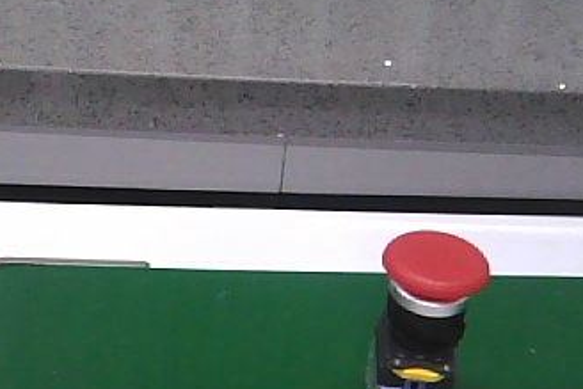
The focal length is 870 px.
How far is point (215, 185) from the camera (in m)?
0.604
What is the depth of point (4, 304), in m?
0.403
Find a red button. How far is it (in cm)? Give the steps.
Pixel: (434, 267)
Opposite edges: (385, 253), (487, 279)
Apparent size = sqrt((487 - 385)^2 + (279 - 253)^2) = 105 px
Actual size: about 3.8 cm
Depth = focal length * actual size / apparent size = 870 * 3.8 / 105 = 31.5 cm
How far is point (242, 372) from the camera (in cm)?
37.6
